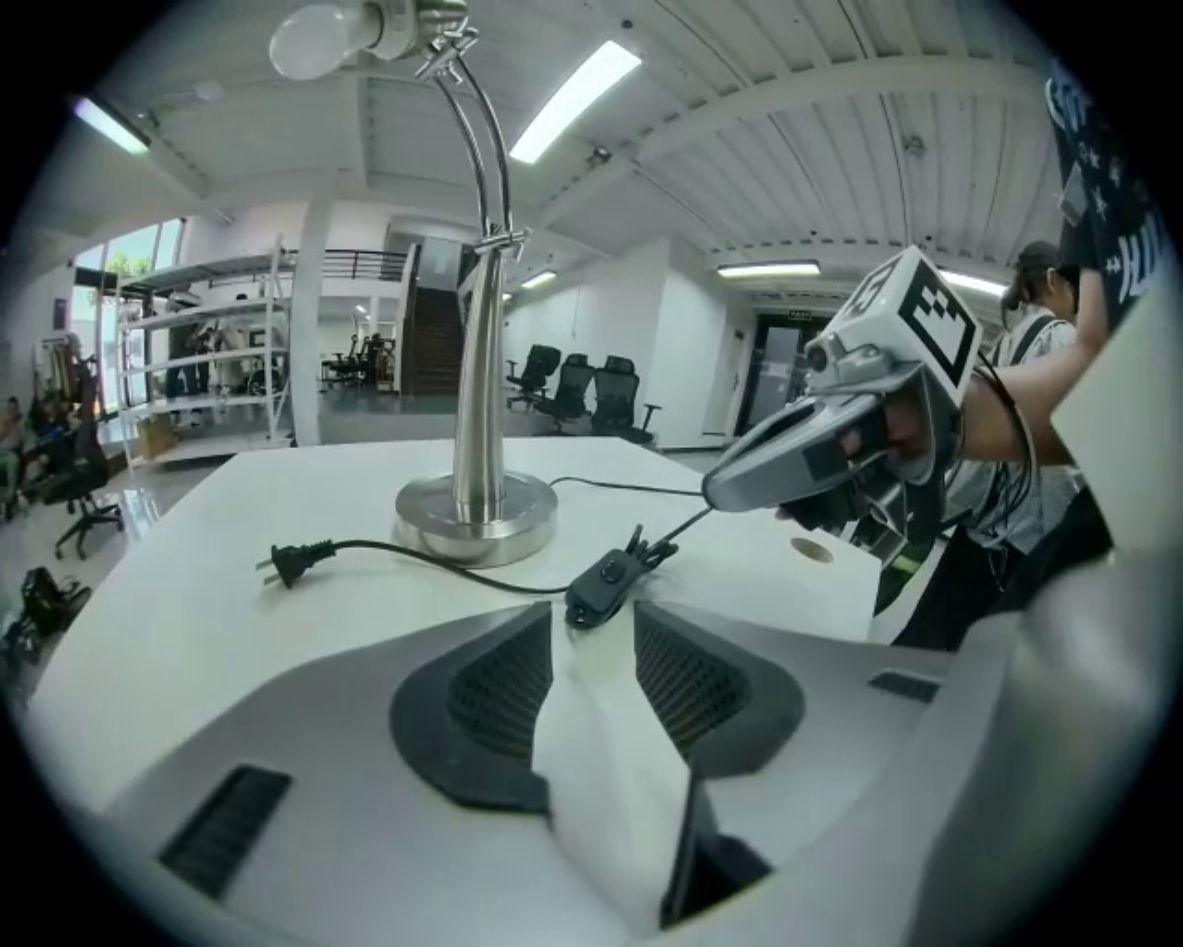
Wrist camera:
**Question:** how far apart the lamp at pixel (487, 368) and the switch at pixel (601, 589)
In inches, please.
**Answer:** 7.2 inches

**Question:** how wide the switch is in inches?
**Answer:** 1.1 inches

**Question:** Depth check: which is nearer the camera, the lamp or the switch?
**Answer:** The switch

